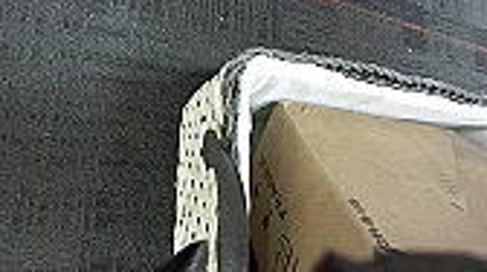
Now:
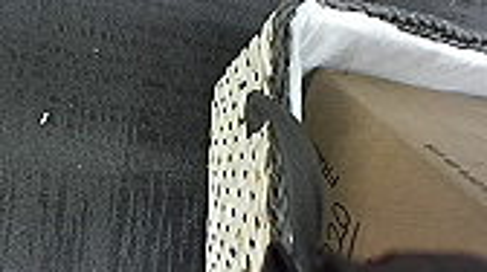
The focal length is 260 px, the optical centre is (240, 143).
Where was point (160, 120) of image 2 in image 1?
[121, 199]
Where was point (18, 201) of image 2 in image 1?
out of view
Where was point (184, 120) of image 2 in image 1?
[147, 196]
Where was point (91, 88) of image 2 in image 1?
[41, 174]
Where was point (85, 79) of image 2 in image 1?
[35, 166]
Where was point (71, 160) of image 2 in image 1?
[17, 258]
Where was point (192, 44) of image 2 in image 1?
[153, 116]
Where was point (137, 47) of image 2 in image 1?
[93, 126]
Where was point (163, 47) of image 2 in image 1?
[122, 123]
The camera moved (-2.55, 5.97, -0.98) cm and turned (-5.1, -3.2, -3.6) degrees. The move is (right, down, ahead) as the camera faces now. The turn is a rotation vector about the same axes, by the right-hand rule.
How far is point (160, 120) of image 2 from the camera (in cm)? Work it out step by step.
In image 1: (121, 199)
Lens distortion: small
With the camera's turn undone = (121, 199) rotated by (5.1, 3.2, 3.6) degrees = (137, 167)
Disparity in y = 167 - 120 = 47 px
Pixels from centre = 167 - 143 = 24 px
Depth = (focal length * move down - pixels from centre * move ahead) / disparity = (260 * 5.97 - 24 * (-0.98)) / 47 = (1552.2 - (-23.52)) / 47 = 1575.72 / 47 = 33.5 cm
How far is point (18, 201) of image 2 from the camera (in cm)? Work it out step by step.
In image 1: out of view, so can't triangulate
Estimated depth ≈ 27.6 cm
